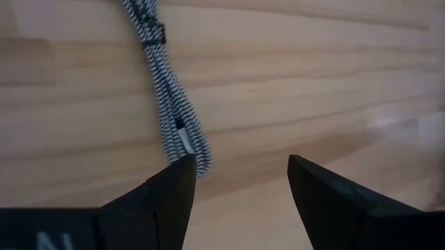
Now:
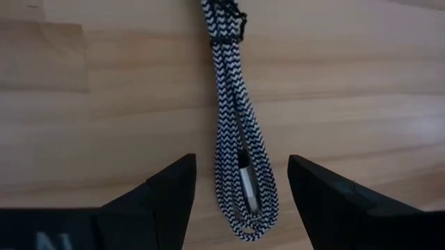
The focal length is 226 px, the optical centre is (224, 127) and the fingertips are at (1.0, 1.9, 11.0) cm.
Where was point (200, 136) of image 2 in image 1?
[146, 113]
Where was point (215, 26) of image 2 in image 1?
[144, 34]
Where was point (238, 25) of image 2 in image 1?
[160, 31]
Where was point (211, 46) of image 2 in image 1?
[143, 49]
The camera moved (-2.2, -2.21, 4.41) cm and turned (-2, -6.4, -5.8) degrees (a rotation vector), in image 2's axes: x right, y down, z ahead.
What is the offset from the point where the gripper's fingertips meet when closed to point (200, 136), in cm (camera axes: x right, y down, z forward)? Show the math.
Match in image 1: (146, 113)
Lens distortion: small
Corrected for the turn = (146, 113) rotated by (2, 6.4, 5.8) degrees = (175, 99)
Disparity in y = 99 − 136 = -37 px
Pixels from centre = 99 − 127 = -28 px
Depth = (focal length × move down − pixels from centre × move ahead) / disparity = (226 × (-2.21) − (-28) × 4.41) / (-37) = (-499.46 − (-123.48)) / (-37) = -375.98 / (-37) = 10.2 cm
Right of the camera = (x − centre x) × depth / focal length = (200 − 224) × 10.2 / 226 = -1.1 cm
Down from the camera = (y − centre y) × depth / focal length = (136 − 127) × 10.2 / 226 = 0.4 cm
Offset = (right, down, depth) − fingertips = (-1.1, 0.4, 10.2) − (1.0, 1.9, 11.0) = (-2.1, -1.5, -0.8) cm
Between the fingers? maybe
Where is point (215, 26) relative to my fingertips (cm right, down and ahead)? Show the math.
Match in image 1: (144, 34)
Lens distortion: small
Corrected for the turn = (144, 34) rotated by (2, 6.4, 5.8) degrees = (180, 21)
Disparity in x = 180 − 215 = -35 px
Pixels from centre = 180 − 224 = -44 px
Depth = (focal length × move right − pixels from centre × move ahead) / disparity = (226 × (-2.2) − (-44) × 4.41) / (-35) = (-497.2 − (-194.04)) / (-35) = -303.16 / (-35) = 8.7 cm
Right of the camera = (x − centre x) × depth / focal length = (215 − 224) × 8.7 / 226 = -0.3 cm
Down from the camera = (y − centre y) × depth / focal length = (26 − 127) × 8.7 / 226 = -3.9 cm
Offset = (right, down, depth) − fingertips = (-0.3, -3.9, 8.7) − (1.0, 1.9, 11.0) = (-1.3, -5.8, -2.3) cm
Between the fingers? no
